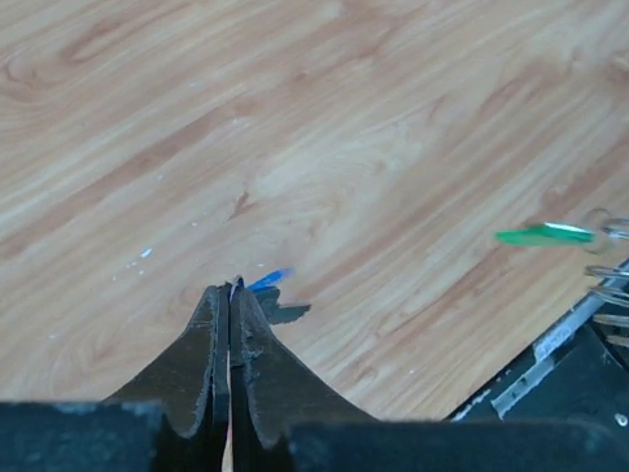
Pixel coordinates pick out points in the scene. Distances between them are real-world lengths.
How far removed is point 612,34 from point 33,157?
490 mm

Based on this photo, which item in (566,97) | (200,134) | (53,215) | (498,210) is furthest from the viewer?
(566,97)

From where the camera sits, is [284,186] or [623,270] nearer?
[284,186]

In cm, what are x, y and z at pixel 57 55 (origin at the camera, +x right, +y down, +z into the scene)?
(-18.1, -12.8, 37.3)

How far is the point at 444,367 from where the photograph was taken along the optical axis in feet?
1.356

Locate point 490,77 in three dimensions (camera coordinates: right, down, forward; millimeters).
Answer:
(140, -129, 475)

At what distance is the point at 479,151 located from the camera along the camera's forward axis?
1.502 feet

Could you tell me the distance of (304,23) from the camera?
1.429 ft

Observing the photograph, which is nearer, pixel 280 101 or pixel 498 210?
pixel 280 101

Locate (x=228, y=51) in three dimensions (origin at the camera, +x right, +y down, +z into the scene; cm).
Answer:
(-6.5, -13.8, 41.2)

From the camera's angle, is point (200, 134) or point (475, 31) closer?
point (200, 134)

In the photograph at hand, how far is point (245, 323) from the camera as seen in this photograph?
0.117 meters

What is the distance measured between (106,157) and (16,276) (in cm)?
10.0

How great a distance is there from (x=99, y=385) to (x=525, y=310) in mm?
311

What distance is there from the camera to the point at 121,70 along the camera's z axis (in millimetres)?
385

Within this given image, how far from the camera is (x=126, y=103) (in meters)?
0.381

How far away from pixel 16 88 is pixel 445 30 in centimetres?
33.5

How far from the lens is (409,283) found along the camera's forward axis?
1.372ft

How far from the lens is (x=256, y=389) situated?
0.084 meters

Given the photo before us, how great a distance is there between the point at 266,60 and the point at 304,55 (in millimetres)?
30

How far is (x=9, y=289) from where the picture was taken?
0.335 m

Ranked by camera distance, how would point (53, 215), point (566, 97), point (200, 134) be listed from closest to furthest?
point (53, 215) → point (200, 134) → point (566, 97)

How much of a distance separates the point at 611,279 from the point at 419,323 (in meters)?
0.165
